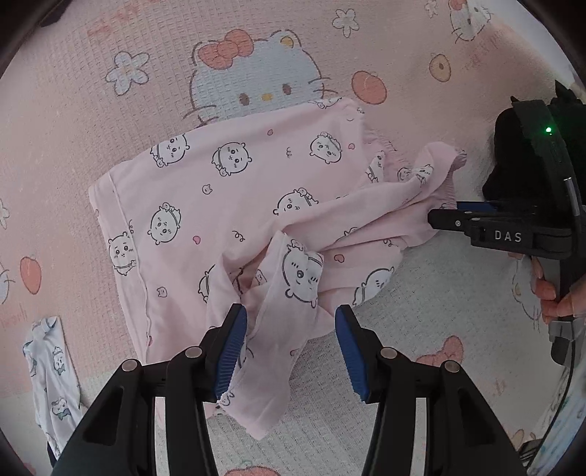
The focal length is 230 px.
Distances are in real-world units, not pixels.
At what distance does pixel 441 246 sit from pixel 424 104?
221 mm

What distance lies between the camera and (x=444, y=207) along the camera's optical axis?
0.543 ft

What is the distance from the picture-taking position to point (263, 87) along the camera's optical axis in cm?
20.4

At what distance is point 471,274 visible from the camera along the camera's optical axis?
18.1 centimetres

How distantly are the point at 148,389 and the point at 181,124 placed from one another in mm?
217

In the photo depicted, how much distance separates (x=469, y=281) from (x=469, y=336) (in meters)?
0.06

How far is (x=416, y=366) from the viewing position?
0.07m

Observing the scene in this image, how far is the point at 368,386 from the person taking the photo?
0.06m

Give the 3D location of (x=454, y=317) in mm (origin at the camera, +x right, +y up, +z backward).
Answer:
(159, -69, -167)

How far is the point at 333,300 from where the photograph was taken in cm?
17.1

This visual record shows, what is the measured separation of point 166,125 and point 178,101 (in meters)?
0.03

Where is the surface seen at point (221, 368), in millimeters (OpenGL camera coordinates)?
(-25, -44, -70)

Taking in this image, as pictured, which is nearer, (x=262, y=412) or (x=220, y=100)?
(x=262, y=412)

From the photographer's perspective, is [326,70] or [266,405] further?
[326,70]

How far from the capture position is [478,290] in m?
0.17

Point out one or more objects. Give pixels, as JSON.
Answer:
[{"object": "small white printed garment", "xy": [51, 366]}]

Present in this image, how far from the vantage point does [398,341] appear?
0.547 feet
